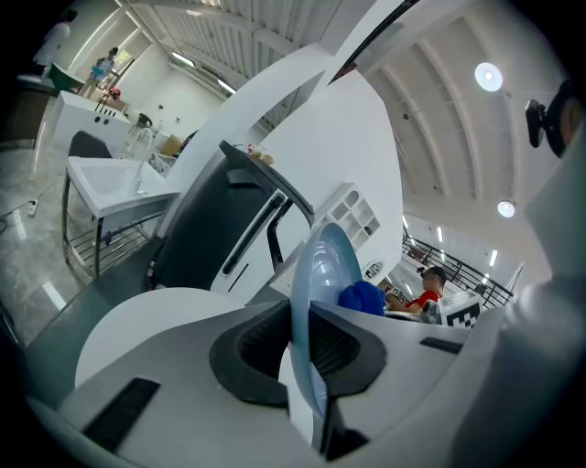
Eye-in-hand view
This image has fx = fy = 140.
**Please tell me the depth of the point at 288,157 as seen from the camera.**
The depth is 71.7 inches.

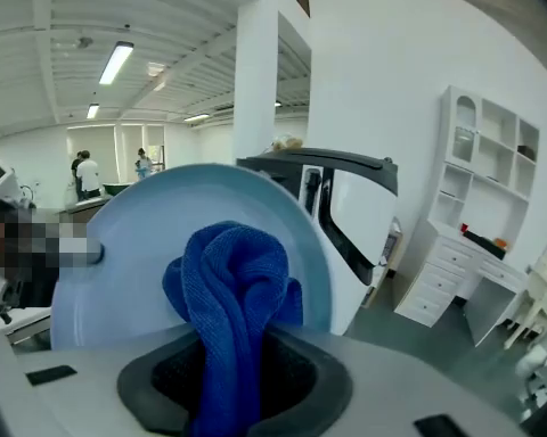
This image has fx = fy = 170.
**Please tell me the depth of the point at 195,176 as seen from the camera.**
The depth is 6.4 inches.

